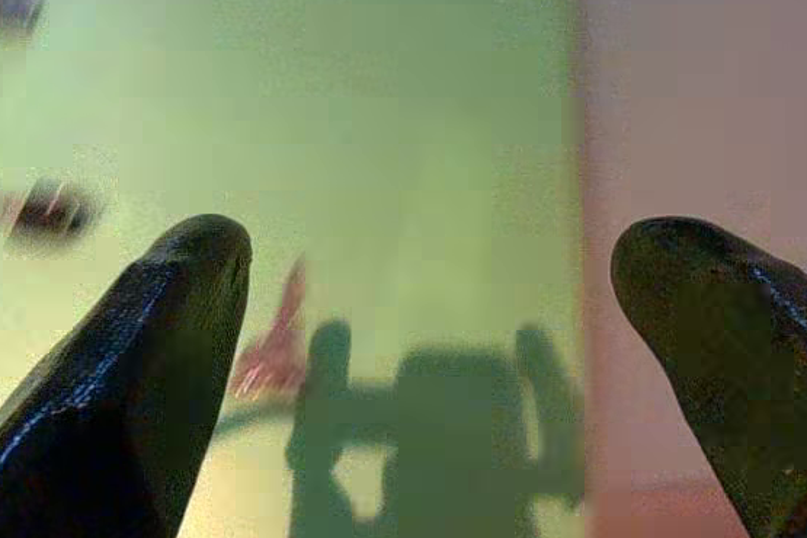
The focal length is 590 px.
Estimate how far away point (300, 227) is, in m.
0.249
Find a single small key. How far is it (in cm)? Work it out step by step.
Location: (275, 352)
Opposite edges: (263, 396), (302, 257)
Apparent span = √((302 − 263)² + (396 − 257)²) = 144 px
Actual span ≈ 5.6 cm
Distance from the camera = focal length × actual span / apparent span = 590 × 5.6 / 144 = 22.9 cm
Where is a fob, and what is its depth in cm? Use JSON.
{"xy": [42, 210], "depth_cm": 22.3}
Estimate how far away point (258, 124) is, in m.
0.269
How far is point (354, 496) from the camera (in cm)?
20.3
